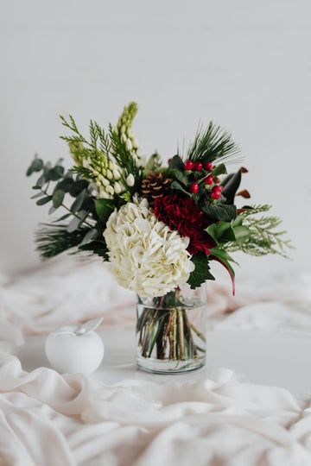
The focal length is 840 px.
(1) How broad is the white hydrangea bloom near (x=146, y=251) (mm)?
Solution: 135
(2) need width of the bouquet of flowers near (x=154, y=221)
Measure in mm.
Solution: 339
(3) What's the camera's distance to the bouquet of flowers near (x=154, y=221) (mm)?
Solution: 1173
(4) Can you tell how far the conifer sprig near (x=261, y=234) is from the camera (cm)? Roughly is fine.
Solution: 127
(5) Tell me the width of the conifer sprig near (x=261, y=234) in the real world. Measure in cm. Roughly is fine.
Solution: 8
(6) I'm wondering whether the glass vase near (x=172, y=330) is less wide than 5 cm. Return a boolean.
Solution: false
